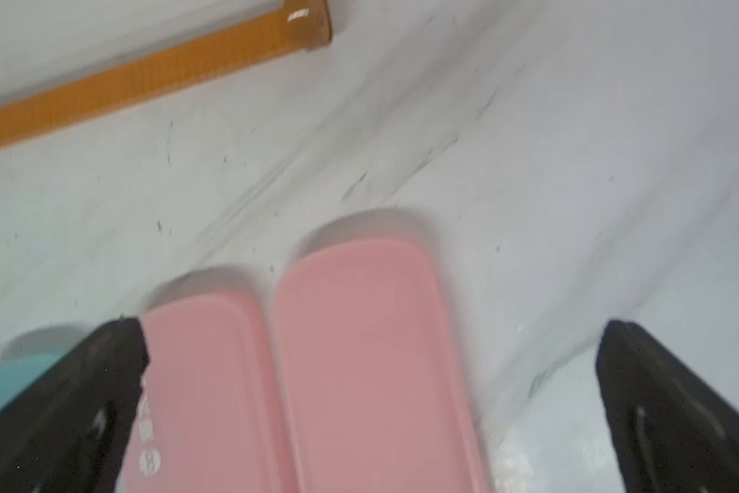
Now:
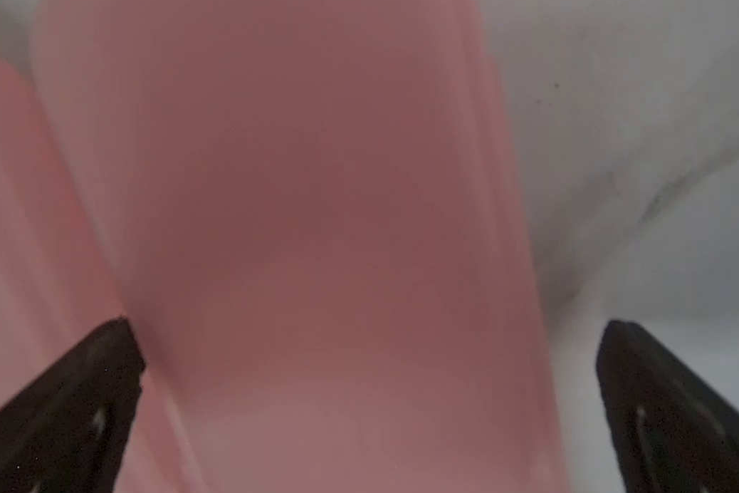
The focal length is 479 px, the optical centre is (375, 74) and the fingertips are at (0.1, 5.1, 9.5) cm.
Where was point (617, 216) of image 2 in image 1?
[516, 392]
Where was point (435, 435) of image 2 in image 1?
out of view
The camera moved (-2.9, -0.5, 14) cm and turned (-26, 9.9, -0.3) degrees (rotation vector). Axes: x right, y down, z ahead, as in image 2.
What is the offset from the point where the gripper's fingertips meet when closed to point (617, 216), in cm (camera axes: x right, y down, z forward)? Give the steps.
Match in image 1: (516, 392)
Lens distortion: small
Without the rotation = (516, 392) rotated by (26, -9.9, 0.3) degrees = (413, 133)
Shift in x = 413 - 617 = -204 px
Pixels from centre = 413 - 375 = 38 px
Depth = (focal length * move right - pixels from centre * move ahead) / shift = (479 * (-2.9) - 38 * 14) / (-204) = (-1389.1 - 532) / (-204) = -1921.1 / (-204) = 9.4 cm
Right of the camera ~ 4.8 cm
Down from the camera ~ 2.6 cm
From the fingertips = (right, down, depth) - fingertips = (4.8, 2.6, 9.4) - (0.1, 5.1, 9.5) = (4.7, -2.5, -0.1) cm
Is that point where the fingertips would close? no
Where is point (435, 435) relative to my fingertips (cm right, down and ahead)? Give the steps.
Match in image 1: out of view, so can't triangulate
Depth by eye ~ 10.3 cm
Right of the camera ~ 1.3 cm
Down from the camera ~ 7.2 cm
From the fingertips = (right, down, depth) - fingertips = (1.3, 7.2, 10.3) - (0.1, 5.1, 9.5) = (1.2, 2.1, 0.8) cm
Is that point where the fingertips would close? no
